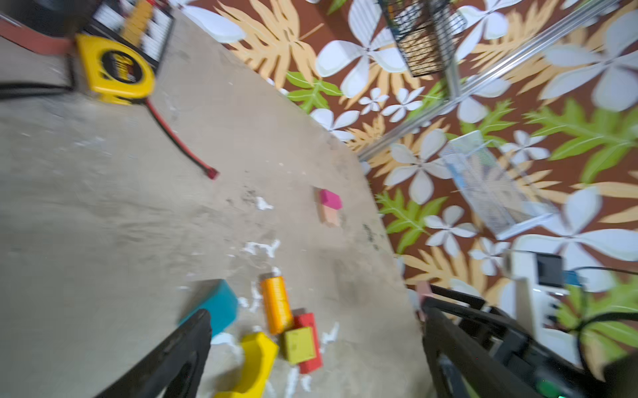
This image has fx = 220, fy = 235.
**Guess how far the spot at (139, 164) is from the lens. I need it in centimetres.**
Around 22.7 centimetres.

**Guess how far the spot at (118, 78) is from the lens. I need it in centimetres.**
Around 21.9 centimetres.

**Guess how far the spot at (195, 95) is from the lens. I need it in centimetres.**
Around 33.0 centimetres.

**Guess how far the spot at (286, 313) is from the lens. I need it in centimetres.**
Around 27.5 centimetres.

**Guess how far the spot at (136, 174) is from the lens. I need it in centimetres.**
Around 22.0 centimetres.

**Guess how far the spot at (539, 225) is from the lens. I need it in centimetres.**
Around 59.8 centimetres.

